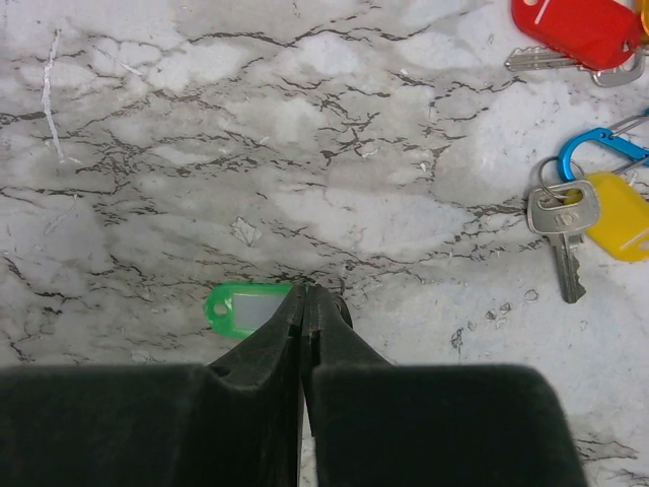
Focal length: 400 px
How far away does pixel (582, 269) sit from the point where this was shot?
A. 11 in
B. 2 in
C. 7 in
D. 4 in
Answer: C
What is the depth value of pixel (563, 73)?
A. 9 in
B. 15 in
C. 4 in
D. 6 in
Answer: D
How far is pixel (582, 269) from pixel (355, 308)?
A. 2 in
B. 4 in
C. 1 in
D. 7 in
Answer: B
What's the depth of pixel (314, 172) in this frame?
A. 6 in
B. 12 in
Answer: A
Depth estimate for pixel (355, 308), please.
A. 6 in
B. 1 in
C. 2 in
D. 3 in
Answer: A
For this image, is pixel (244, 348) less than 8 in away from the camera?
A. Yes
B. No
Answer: A
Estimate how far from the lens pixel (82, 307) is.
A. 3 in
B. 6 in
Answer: B
